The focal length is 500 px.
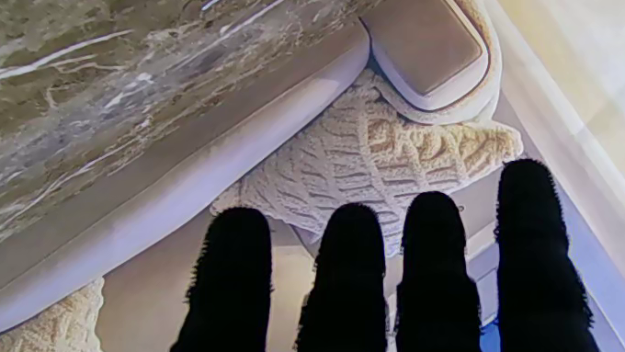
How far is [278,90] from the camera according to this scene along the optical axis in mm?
517

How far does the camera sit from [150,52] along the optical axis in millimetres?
335

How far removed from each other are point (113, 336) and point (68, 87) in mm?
305

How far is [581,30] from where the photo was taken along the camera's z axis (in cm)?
45.9

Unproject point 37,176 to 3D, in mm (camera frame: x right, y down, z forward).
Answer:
(-212, 0, 452)

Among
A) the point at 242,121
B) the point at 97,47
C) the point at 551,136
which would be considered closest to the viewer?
the point at 97,47

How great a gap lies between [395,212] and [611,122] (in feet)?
0.754

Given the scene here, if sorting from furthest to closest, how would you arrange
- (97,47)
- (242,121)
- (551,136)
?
(242,121) → (551,136) → (97,47)

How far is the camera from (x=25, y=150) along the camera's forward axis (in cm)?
38.4

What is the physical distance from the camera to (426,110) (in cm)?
48.4

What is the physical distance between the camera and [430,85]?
47.9 cm

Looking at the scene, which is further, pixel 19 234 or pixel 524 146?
pixel 19 234

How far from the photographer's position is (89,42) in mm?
285

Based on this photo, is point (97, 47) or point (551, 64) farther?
point (551, 64)

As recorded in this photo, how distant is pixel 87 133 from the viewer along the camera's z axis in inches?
16.49

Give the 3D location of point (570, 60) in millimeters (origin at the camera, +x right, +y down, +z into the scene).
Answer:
(255, -116, 458)

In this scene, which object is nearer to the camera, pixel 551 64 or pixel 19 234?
pixel 551 64

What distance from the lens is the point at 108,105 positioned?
38.6 cm

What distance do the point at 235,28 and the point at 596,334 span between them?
0.405m

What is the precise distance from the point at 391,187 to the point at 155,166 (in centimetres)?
23.7

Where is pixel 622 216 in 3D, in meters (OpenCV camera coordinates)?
(0.294, 0.039, 0.430)

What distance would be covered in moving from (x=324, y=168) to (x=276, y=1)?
0.636 ft
